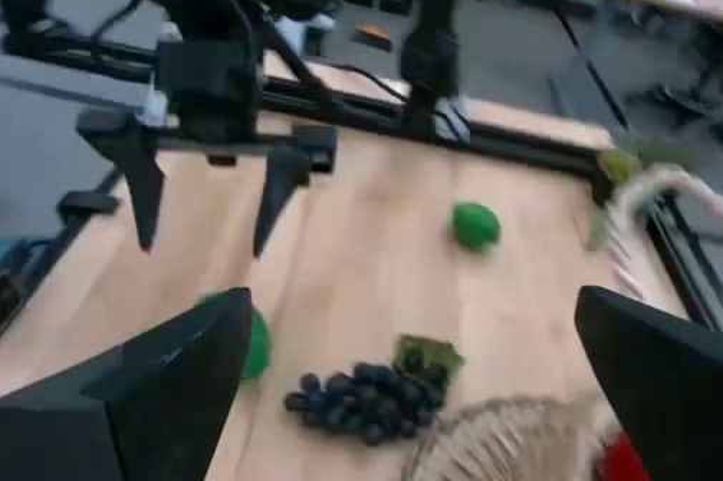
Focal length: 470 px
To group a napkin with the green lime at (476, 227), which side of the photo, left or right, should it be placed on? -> right
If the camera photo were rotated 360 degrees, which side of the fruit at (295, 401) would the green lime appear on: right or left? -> right
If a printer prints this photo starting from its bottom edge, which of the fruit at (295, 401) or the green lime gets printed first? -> the fruit
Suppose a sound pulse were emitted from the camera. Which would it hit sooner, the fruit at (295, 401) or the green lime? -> the fruit
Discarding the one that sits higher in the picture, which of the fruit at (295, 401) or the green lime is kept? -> the fruit
